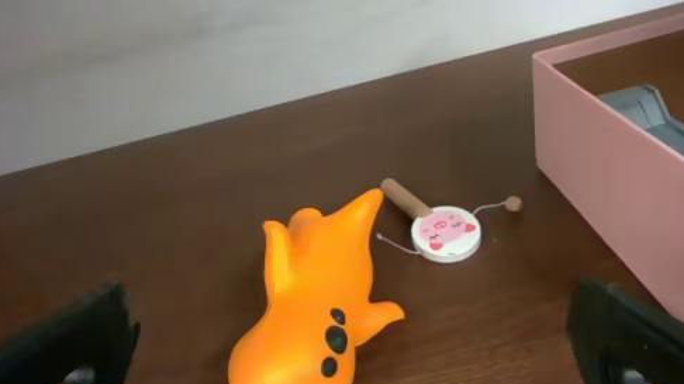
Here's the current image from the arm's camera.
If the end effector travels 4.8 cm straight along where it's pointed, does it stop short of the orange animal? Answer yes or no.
Yes.
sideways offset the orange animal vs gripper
Left 2.9 cm.
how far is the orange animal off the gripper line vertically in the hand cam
Down 10.9 cm.
